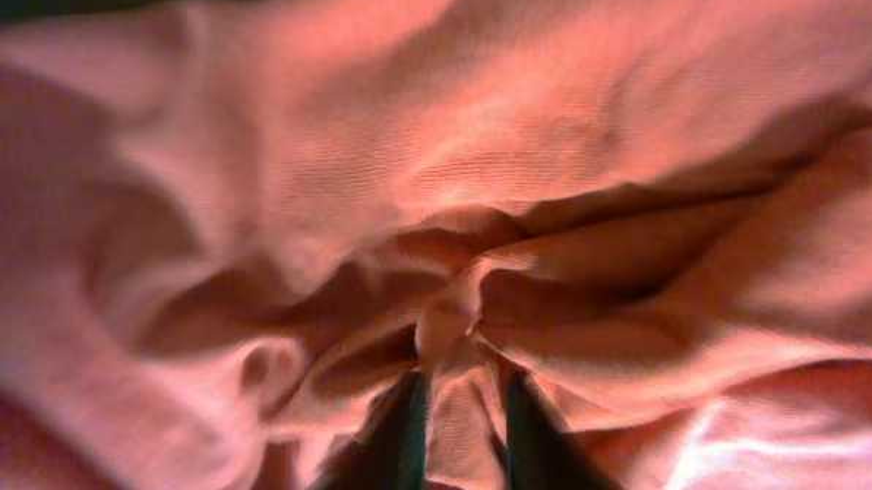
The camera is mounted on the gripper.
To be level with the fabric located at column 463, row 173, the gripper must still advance 1.8 centimetres.
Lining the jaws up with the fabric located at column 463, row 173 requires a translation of 0.0 centimetres left and 4.1 centimetres up.
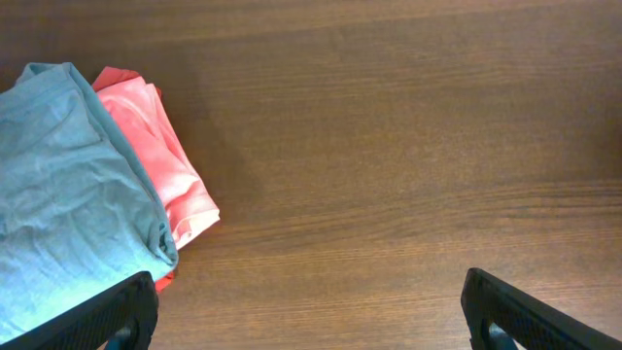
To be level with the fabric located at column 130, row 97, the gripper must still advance 24.1 centimetres.
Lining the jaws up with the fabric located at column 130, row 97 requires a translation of 17.9 centimetres left and 0.5 centimetres up.
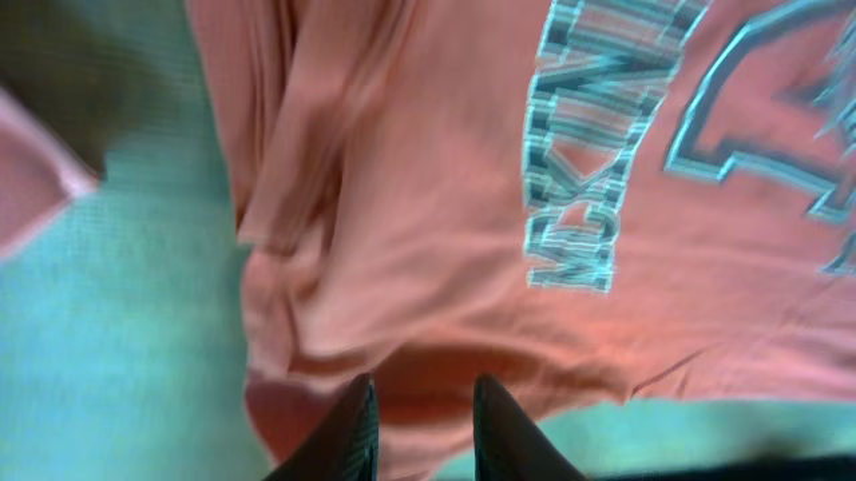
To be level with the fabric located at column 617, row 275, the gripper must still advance 10.6 centimetres.
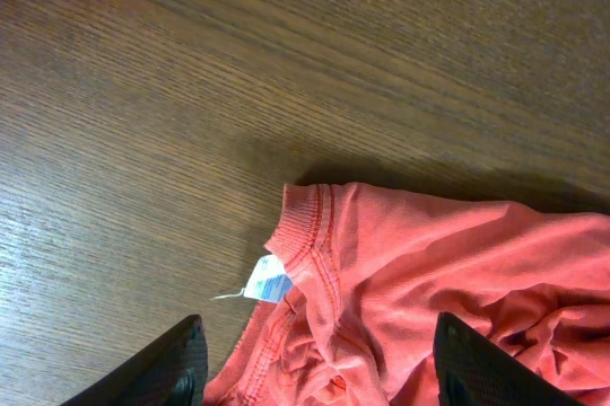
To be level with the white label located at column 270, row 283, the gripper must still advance 8.8 centimetres.
